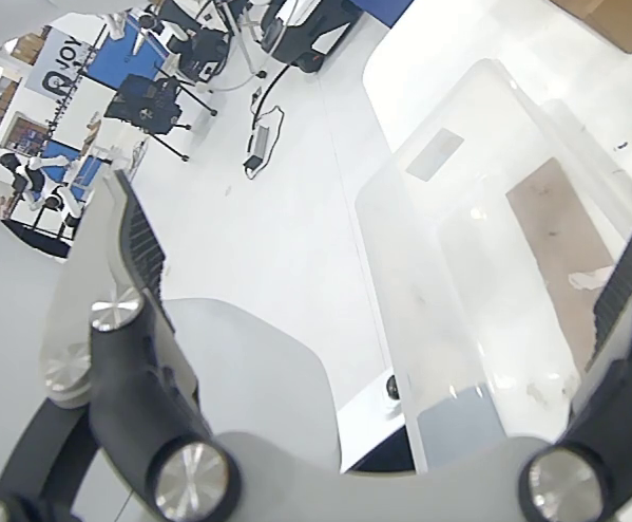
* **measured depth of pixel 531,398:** 0.394 m
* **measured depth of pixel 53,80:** 4.754 m
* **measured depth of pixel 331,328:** 1.915 m
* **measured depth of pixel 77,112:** 4.434 m
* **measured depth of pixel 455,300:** 0.480 m
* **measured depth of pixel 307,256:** 2.193 m
